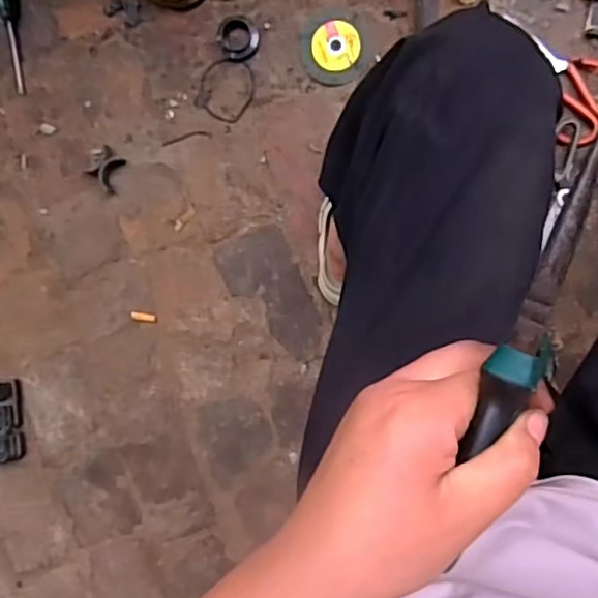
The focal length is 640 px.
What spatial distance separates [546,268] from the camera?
226 mm

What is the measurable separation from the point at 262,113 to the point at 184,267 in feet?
0.800

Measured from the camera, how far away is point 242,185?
0.950m

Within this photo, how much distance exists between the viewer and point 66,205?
101.0 centimetres

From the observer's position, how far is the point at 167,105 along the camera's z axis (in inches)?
38.58

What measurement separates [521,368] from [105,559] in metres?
0.933

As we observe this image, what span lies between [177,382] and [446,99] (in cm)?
67.1

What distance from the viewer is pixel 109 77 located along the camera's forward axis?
0.996 m

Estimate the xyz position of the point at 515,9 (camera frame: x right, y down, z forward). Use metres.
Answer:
(0.290, -0.376, 0.863)

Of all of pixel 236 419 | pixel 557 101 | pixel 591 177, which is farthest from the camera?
pixel 236 419

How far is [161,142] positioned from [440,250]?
0.654 m

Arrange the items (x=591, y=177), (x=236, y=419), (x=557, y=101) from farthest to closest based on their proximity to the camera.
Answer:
(x=236, y=419) > (x=557, y=101) > (x=591, y=177)

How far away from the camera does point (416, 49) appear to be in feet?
1.451

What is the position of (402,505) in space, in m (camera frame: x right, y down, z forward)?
(0.038, 0.076, 0.225)

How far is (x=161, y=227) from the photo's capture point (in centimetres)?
98.2

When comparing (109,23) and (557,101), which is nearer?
(557,101)

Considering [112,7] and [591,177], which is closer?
[591,177]

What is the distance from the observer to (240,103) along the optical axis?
955 millimetres

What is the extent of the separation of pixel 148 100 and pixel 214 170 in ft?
0.453

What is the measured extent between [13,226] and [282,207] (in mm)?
410

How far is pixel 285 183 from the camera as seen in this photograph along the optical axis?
3.077 feet

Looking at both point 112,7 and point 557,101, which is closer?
point 557,101

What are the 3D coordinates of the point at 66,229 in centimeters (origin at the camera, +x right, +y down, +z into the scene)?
(-33.5, -9.6, 101.3)
